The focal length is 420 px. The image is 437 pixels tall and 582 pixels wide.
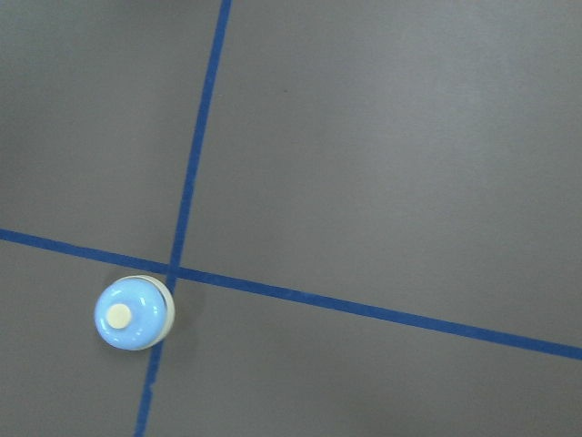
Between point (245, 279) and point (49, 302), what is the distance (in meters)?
0.19

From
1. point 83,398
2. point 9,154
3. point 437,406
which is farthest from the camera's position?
point 9,154

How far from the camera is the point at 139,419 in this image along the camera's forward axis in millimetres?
384

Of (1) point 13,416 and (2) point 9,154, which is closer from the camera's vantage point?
(1) point 13,416

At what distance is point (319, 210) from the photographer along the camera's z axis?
39.4cm

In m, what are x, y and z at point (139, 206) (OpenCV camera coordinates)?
(-0.148, -0.010, 0.409)

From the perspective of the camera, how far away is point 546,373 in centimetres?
36.4

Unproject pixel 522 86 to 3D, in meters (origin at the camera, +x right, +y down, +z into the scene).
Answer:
(0.217, -0.122, 0.392)

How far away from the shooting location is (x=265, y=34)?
41.9 centimetres

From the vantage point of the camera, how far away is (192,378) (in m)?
0.39

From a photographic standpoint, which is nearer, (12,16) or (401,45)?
(401,45)

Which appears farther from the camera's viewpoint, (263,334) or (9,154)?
(9,154)

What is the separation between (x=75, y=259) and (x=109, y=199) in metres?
0.07

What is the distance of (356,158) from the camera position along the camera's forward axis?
1.302 ft

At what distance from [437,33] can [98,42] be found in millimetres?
342

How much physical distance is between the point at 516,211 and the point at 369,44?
0.689 ft

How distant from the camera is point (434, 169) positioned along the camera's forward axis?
0.39m

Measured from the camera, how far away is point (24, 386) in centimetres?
39.7

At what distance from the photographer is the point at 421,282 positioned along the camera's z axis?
1.246 feet

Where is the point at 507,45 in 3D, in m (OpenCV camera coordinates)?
(0.206, -0.162, 0.397)

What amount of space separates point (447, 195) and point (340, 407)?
0.704 feet

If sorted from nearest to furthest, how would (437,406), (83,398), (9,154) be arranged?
(437,406), (83,398), (9,154)

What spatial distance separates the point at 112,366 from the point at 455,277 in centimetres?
32.7
